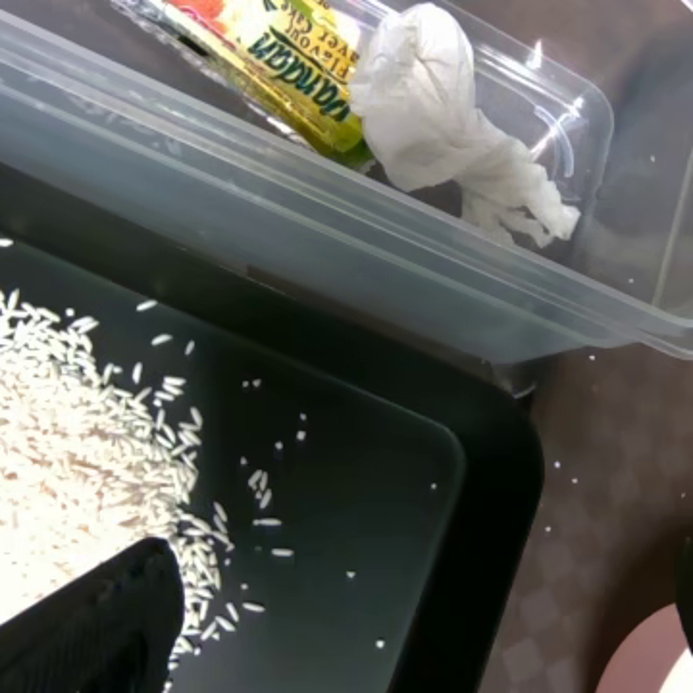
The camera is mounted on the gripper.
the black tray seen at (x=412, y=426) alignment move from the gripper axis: left: 0.1 inches and down: 1.8 inches
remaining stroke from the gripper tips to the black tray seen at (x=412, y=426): 4.4 inches
